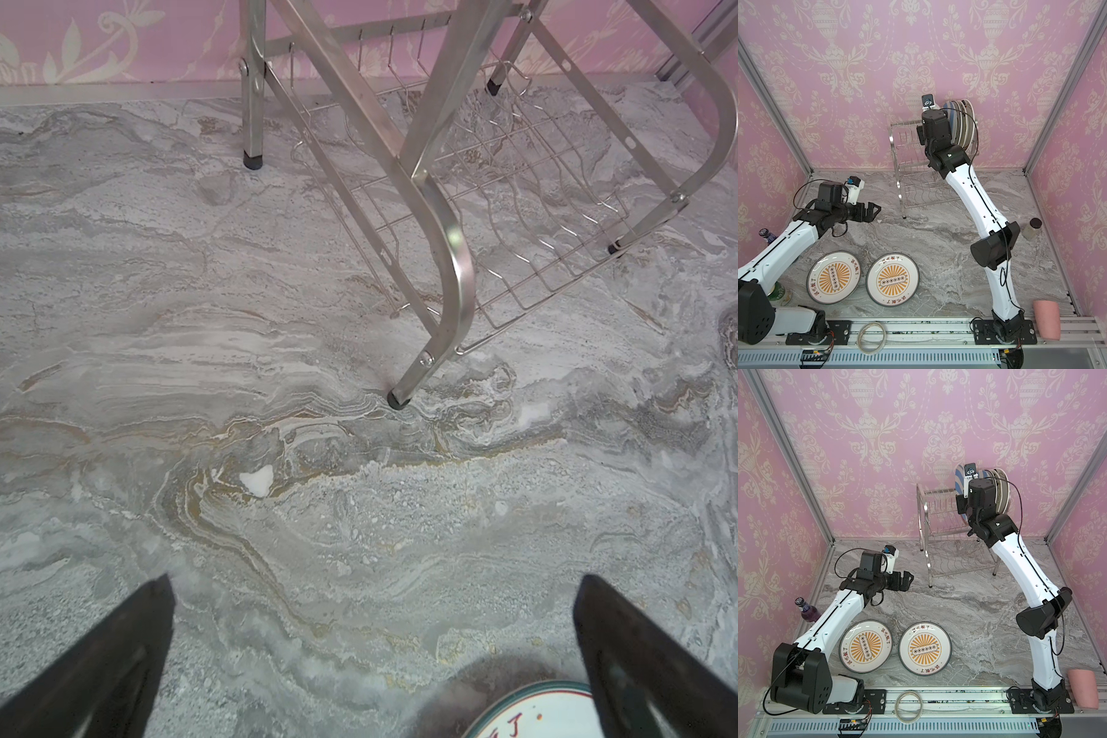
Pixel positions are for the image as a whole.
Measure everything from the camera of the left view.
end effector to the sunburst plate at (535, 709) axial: 0.075 m.
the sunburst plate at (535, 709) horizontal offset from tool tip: Right by 0.101 m.
